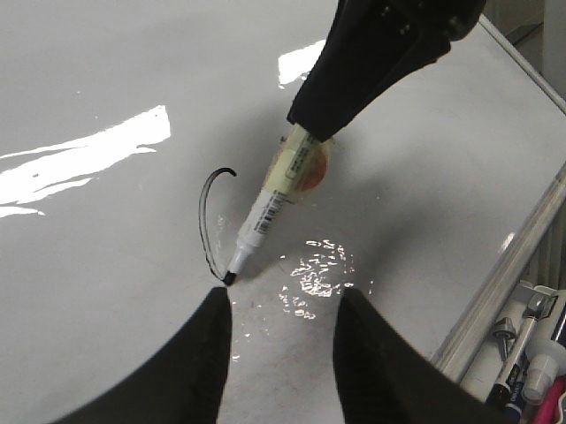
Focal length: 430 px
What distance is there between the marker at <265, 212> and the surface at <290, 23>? about 20 cm
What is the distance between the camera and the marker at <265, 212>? about 24 cm
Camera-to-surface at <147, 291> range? about 22 cm
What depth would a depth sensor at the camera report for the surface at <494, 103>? about 47 cm
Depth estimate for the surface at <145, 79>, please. about 27 cm
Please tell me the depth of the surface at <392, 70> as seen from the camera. about 20 cm
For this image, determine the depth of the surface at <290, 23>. about 37 cm
